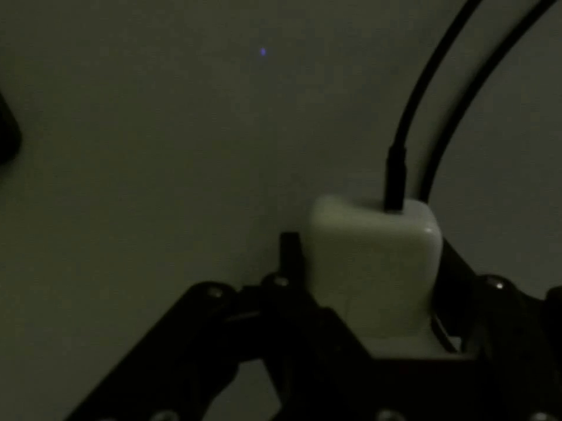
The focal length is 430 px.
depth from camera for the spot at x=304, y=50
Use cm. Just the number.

16.0

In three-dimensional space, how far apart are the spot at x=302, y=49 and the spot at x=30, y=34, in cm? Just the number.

10.5

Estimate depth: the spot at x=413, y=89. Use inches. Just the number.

6.3

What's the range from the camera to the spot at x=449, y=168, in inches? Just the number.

6.7

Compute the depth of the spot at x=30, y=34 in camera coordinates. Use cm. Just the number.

16.8

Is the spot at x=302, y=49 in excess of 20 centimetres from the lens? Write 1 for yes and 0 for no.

0

